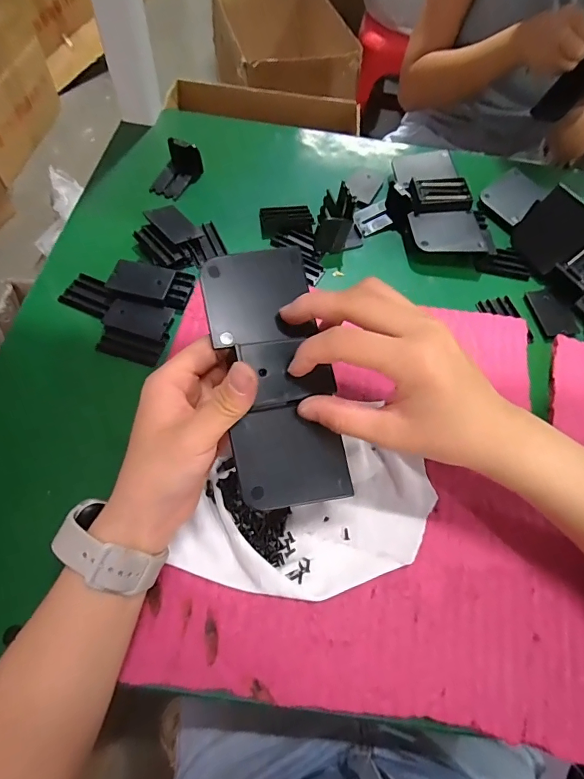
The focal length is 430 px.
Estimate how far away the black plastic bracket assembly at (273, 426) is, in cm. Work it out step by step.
Opposite edges: (251, 251), (301, 505)
Real size ≈ 15.9 cm
Size in pixels = √((301 - 251)² + (505 - 251)²) = 259 px
Depth = focal length × real size / size in pixels = 430 × 15.9 / 259 = 26.4 cm
